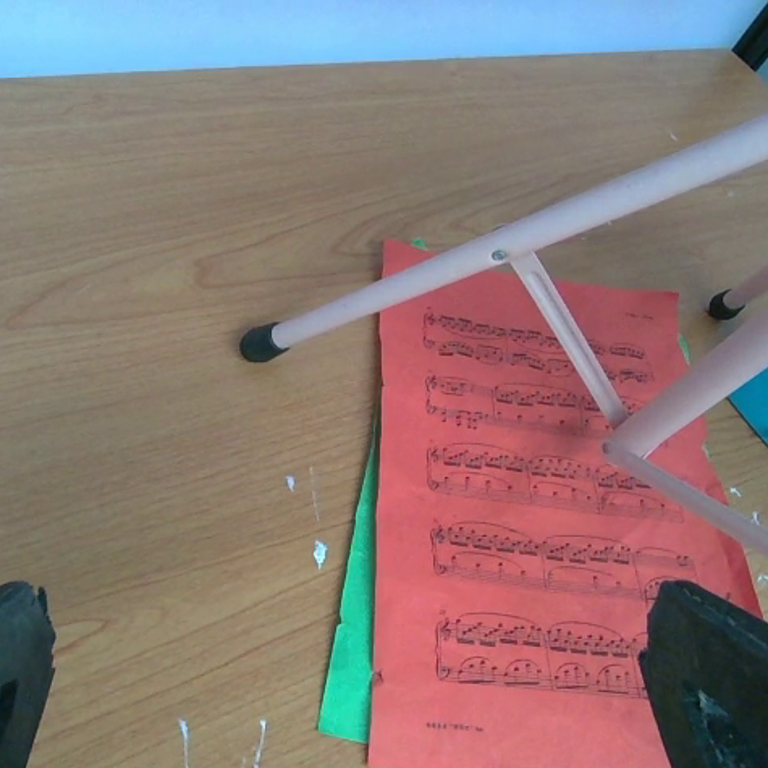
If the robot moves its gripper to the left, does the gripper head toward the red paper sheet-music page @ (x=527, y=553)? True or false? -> false
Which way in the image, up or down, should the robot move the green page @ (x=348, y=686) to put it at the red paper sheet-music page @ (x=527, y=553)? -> up
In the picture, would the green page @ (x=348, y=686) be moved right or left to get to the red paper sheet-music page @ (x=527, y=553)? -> right
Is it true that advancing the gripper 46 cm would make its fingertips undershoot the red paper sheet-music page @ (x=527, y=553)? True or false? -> false
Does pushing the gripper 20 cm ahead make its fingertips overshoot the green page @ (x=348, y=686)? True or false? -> true
